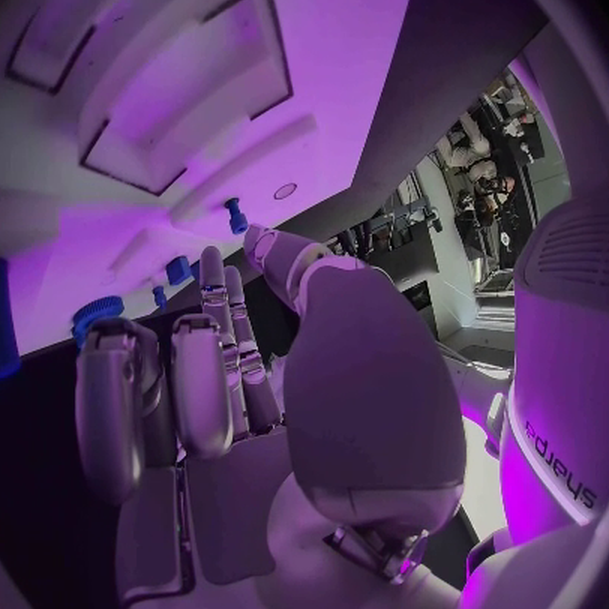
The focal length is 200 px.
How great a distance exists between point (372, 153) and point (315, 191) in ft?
0.25

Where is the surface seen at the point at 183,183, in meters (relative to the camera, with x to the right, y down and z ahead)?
(-0.070, -0.058, 0.098)

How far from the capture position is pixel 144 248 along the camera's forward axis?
12.0 centimetres

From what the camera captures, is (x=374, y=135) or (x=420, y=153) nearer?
(x=374, y=135)

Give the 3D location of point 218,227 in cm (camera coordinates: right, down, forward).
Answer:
(-7.6, -5.6, 16.5)

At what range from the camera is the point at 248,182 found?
0.413ft

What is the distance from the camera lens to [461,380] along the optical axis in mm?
364

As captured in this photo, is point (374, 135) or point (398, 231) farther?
point (398, 231)

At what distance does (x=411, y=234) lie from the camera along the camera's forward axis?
137.3 cm

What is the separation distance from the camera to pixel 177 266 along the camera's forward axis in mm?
166

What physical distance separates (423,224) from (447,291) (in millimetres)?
2117

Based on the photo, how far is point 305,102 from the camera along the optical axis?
0.294 feet

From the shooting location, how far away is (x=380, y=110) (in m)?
0.13

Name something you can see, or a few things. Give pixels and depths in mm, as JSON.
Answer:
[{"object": "blue peg", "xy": [239, 215], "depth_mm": 135}]

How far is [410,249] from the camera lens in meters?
1.36

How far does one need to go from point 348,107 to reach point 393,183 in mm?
292

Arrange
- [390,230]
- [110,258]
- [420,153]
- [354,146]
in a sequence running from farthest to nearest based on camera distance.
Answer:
[390,230], [420,153], [354,146], [110,258]

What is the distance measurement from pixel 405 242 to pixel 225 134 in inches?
61.83
